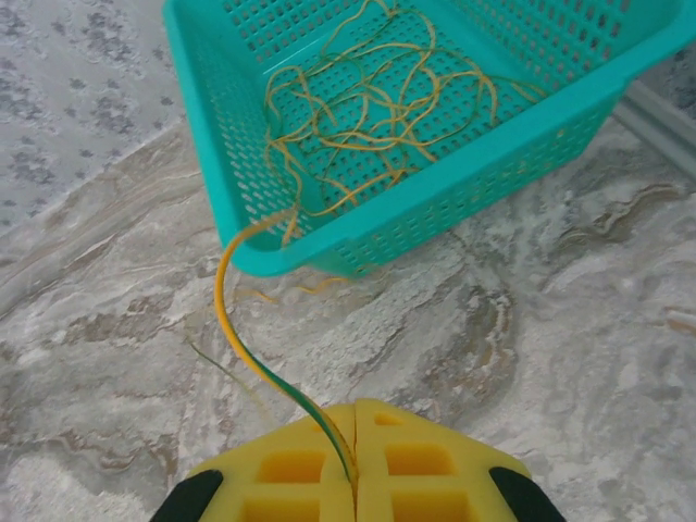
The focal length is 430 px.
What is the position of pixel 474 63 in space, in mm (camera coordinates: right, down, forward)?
(105, -167, 355)

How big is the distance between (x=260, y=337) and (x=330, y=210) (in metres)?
0.110

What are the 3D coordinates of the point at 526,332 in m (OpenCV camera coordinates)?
(0.105, 0.042, 0.251)

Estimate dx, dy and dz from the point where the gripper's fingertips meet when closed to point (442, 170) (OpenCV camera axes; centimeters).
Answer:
(4.2, -7.7, 10.2)

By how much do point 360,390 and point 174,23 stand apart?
13.37 inches

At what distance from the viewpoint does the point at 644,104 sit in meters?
0.289

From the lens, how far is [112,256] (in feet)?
1.372

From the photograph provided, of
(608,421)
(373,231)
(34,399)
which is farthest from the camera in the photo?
(34,399)

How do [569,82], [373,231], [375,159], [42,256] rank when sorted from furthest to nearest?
1. [42,256]
2. [375,159]
3. [569,82]
4. [373,231]

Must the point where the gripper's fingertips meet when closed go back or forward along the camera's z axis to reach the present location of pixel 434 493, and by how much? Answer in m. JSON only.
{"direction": "back", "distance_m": 0.035}

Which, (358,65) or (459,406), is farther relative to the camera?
(358,65)

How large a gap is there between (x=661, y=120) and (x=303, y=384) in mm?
298

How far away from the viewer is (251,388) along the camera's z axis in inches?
11.76

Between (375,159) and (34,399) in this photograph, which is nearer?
(375,159)

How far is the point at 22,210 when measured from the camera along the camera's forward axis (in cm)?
52.0

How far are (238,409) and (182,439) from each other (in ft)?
0.158

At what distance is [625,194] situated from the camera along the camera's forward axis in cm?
26.7

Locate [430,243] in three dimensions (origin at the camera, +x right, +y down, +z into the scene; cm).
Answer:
(5.7, -1.3, 30.1)

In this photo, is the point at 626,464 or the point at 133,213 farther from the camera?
the point at 133,213

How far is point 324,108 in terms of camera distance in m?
0.386

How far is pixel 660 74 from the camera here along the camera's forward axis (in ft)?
1.013

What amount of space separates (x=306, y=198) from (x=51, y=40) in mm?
303

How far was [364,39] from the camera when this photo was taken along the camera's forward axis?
1.386 ft

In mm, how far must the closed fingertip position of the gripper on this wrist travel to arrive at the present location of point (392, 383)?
180

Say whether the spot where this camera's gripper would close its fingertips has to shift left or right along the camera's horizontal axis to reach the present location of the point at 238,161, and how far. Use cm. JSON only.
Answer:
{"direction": "left", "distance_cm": 7.3}

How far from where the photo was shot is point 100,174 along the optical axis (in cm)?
49.1

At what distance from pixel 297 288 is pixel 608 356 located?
0.676ft
